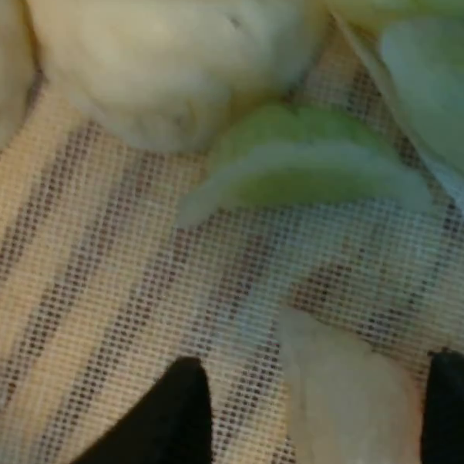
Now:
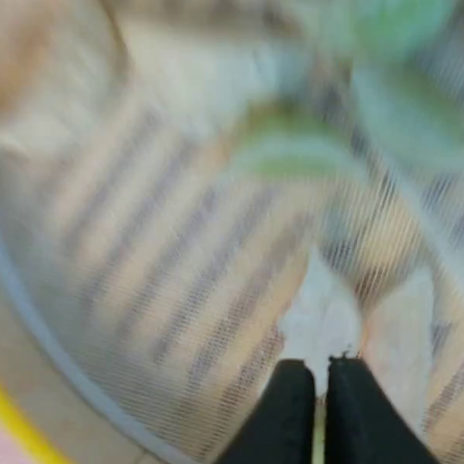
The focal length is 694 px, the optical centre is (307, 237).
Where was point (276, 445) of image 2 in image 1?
on the gripper
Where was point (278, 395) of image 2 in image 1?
on the gripper
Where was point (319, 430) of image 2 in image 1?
on the gripper
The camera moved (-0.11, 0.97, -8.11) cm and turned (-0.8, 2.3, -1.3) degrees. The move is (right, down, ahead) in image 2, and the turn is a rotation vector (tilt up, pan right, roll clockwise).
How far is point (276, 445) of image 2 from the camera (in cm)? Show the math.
In image 1: it moves with the camera, so can't triangulate
Depth ≈ 8.6 cm
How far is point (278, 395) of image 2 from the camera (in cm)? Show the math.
In image 1: it moves with the camera, so can't triangulate
Depth ≈ 10.0 cm
